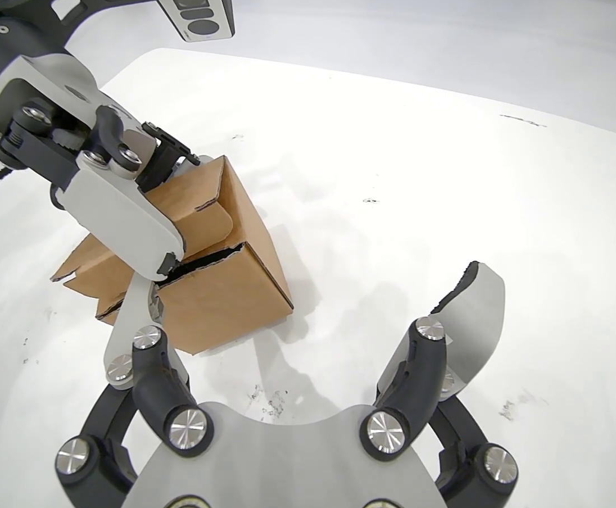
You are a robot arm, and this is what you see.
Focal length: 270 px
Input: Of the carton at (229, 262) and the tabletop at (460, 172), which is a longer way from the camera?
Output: For the carton at (229, 262) versus the tabletop at (460, 172), the deeper object is the tabletop.
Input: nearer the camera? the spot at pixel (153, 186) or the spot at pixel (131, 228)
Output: The nearer to the camera, of the spot at pixel (153, 186) and the spot at pixel (131, 228), is the spot at pixel (131, 228).
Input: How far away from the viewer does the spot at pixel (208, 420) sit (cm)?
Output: In camera coordinates, the spot at pixel (208, 420) has a depth of 5.9cm.
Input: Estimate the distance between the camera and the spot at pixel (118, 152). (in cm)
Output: The depth of the spot at pixel (118, 152) is 10.1cm.
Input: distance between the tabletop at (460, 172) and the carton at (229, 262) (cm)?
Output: In the real scene, the tabletop at (460, 172) and the carton at (229, 262) are separated by 19.3cm, point to point.
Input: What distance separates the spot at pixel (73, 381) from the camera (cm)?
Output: Seen from the camera, the spot at pixel (73, 381) lies at a depth of 21.0cm.
